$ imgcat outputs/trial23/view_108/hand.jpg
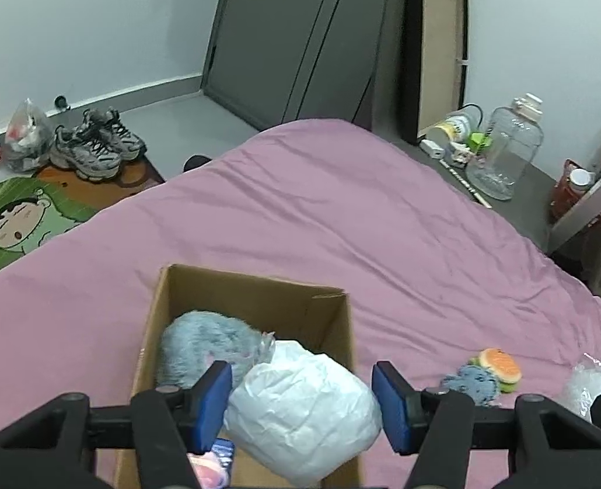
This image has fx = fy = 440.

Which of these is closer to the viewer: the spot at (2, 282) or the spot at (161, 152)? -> the spot at (2, 282)
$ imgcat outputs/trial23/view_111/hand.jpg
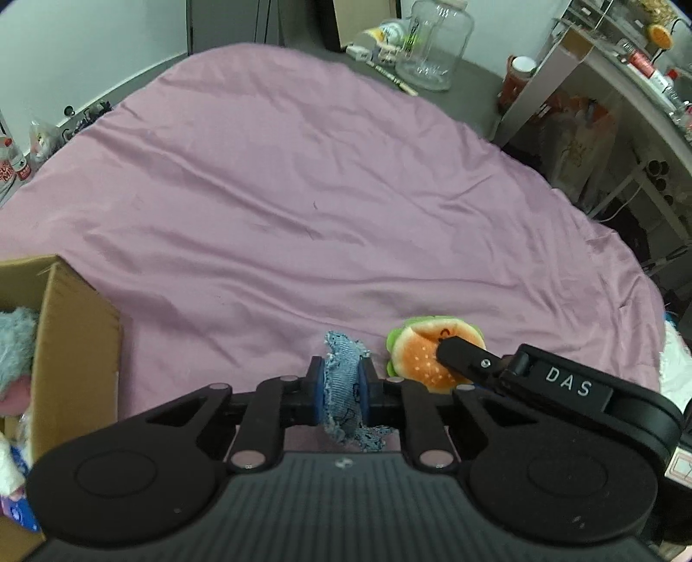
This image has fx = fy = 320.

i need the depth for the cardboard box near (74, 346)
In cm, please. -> approximately 13.1 centimetres
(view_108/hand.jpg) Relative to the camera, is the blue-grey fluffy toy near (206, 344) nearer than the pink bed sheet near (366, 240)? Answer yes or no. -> yes
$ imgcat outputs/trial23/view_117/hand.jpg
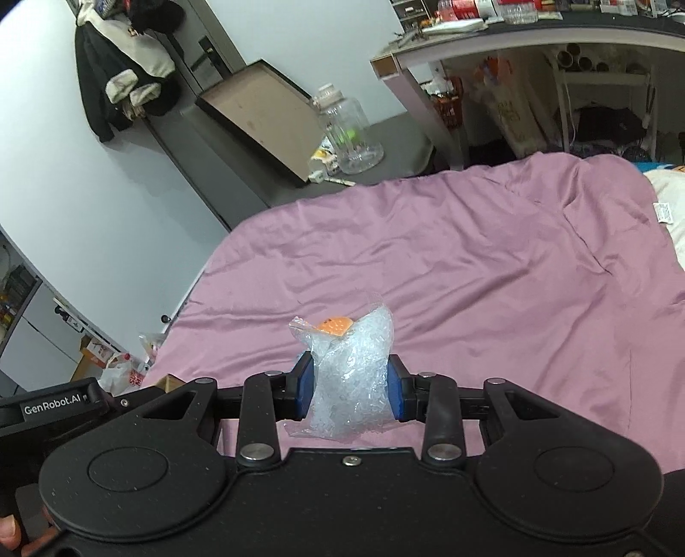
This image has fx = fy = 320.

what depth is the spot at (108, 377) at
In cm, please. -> approximately 113.6 centimetres
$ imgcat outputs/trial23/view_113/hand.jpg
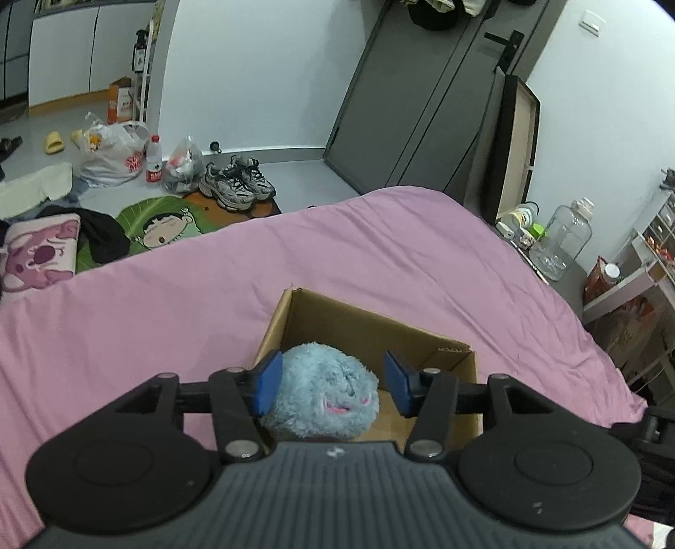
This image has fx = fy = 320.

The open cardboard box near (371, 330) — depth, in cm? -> approximately 23.0 centimetres
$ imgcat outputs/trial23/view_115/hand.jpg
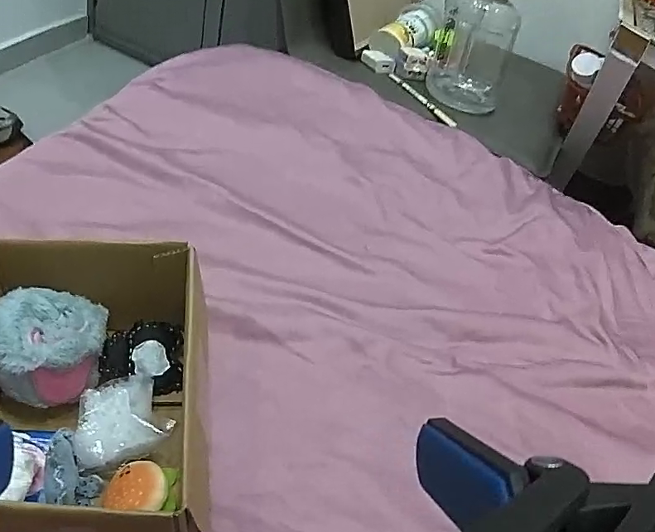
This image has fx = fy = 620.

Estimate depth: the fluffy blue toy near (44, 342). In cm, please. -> approximately 35.4 centimetres
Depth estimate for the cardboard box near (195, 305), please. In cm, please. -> approximately 37.8 centimetres
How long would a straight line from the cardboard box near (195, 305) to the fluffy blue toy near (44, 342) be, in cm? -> approximately 10.0 centimetres
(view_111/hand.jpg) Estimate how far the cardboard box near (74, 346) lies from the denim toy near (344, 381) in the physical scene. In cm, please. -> approximately 15.1 centimetres
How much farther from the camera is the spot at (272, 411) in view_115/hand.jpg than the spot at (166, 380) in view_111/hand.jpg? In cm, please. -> 24.1 centimetres
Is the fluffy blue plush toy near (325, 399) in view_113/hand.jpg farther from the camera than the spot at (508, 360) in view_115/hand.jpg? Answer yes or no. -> no
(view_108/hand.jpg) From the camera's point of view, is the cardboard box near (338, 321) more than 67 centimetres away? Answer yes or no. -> no
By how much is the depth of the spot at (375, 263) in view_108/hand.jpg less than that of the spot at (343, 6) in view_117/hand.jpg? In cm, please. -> 15.1 centimetres
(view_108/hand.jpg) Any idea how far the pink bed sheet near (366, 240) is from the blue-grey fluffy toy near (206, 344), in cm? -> approximately 29.3 centimetres
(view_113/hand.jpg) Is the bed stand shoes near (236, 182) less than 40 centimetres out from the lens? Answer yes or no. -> no
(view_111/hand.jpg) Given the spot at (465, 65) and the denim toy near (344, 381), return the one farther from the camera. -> the spot at (465, 65)
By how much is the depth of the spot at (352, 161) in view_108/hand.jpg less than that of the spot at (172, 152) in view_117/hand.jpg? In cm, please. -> 71.4 centimetres
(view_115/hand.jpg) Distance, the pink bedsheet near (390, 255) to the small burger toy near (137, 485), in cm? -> approximately 33.0 centimetres
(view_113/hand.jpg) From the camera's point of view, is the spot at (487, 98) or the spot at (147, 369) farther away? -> the spot at (487, 98)
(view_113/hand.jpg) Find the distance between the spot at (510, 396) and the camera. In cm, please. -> approximately 8.3 centimetres
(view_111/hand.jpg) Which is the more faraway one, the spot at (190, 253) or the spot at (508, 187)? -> the spot at (508, 187)
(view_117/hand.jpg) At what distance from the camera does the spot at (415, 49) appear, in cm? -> approximately 38.4 centimetres
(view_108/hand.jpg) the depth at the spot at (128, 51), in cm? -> approximately 129.5 centimetres
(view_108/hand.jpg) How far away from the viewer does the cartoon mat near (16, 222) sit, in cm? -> approximately 93.8 centimetres
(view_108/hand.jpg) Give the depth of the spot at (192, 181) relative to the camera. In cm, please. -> approximately 54.3 centimetres
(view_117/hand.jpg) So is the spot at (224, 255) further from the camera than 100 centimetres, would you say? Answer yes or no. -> no
